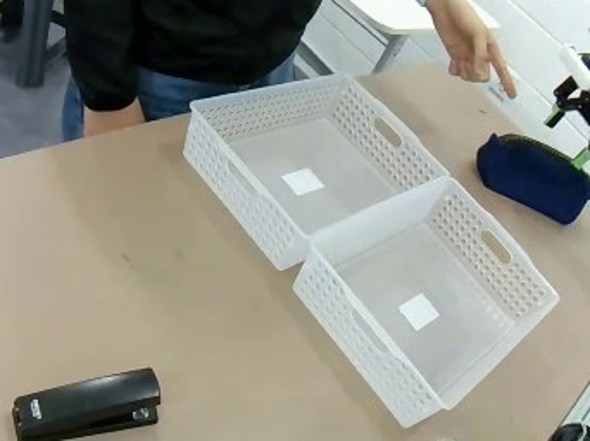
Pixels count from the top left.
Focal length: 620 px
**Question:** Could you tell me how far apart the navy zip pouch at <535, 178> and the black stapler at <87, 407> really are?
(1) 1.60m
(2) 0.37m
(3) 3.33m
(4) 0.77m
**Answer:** (4)

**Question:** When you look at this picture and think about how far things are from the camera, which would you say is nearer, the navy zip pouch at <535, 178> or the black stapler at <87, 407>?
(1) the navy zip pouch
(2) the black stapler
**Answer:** (2)

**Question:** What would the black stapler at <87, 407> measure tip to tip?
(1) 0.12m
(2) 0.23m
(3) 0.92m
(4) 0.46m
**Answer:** (1)

